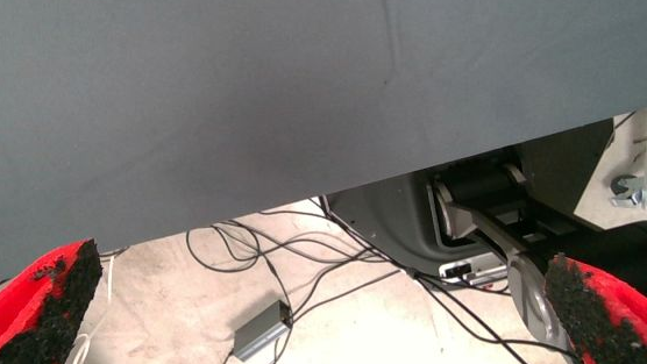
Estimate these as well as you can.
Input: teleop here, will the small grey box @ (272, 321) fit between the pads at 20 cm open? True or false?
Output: True.
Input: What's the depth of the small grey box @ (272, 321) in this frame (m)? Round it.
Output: 1.60 m or so.
